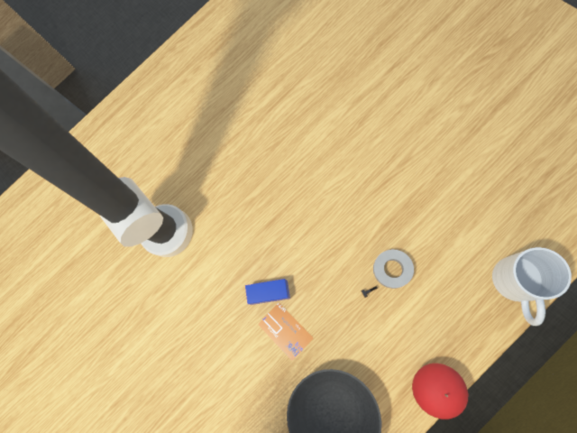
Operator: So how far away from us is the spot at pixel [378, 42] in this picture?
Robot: Approx. 80.6 cm
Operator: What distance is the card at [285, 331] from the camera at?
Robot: Approx. 68.9 cm
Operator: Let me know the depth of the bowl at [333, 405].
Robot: Approx. 64.8 cm
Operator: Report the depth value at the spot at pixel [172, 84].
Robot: Approx. 84.6 cm
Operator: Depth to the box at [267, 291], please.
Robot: Approx. 67.2 cm
